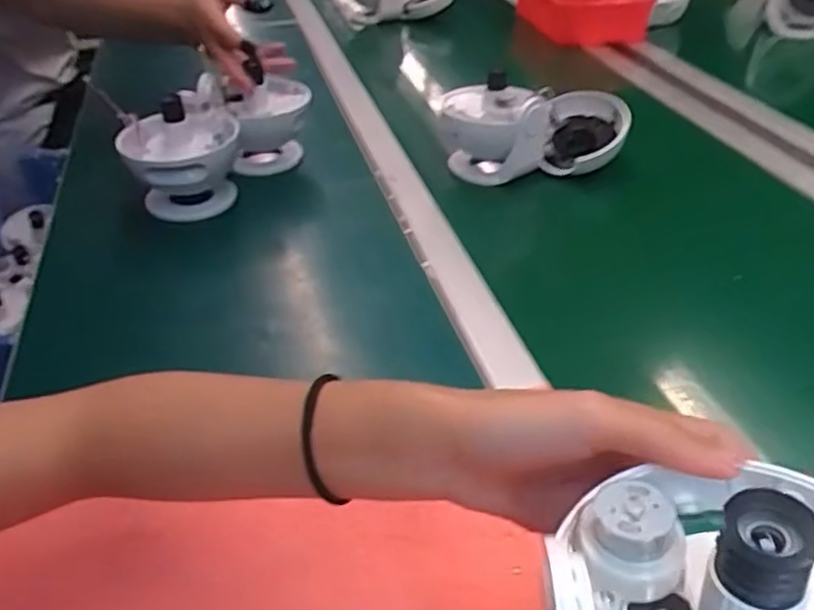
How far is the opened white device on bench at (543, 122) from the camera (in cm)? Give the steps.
Edges: (439, 136), (630, 110)
True size ≈ 22.5 cm
Size in the image = √((630 − 439)² + (136 − 110)²) = 193 px
Focal length ≈ 690 px
Depth = focal length × true size ÷ size in the image = 690 × 22.5 ÷ 193 = 80.4 cm
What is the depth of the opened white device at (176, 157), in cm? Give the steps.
Edges: (176, 93), (176, 222)
True size ≈ 13.6 cm
Size in the image = 222 − 93 = 129 px
Depth = focal length × true size ÷ size in the image = 690 × 13.6 ÷ 129 = 72.7 cm
